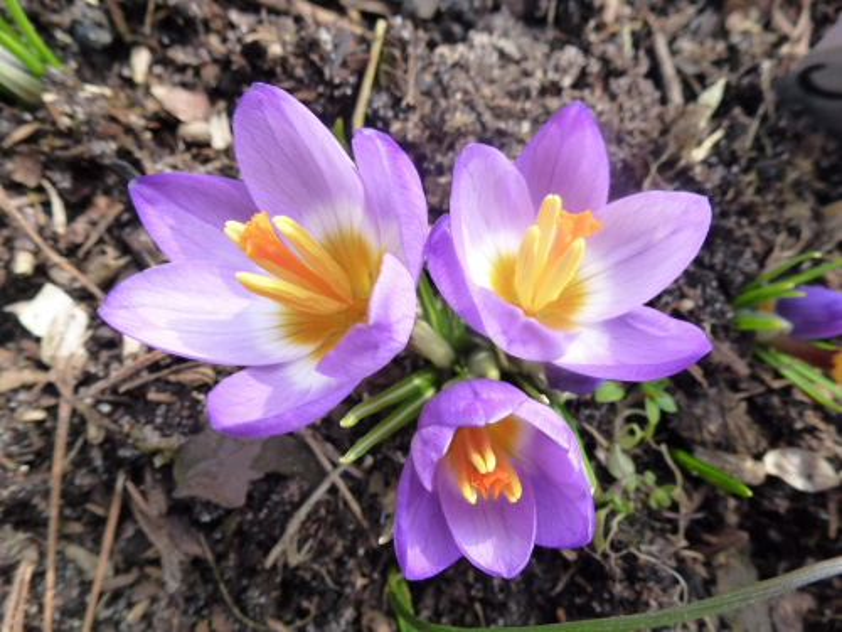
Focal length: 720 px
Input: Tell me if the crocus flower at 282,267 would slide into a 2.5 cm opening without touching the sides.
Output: No
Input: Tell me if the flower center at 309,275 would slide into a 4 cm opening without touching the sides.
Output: Yes
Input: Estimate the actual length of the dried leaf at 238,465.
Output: 2.8 cm
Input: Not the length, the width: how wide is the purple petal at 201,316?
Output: 1.5 cm
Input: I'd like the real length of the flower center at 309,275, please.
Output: 2.7 cm
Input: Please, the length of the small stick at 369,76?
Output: 2.5 cm
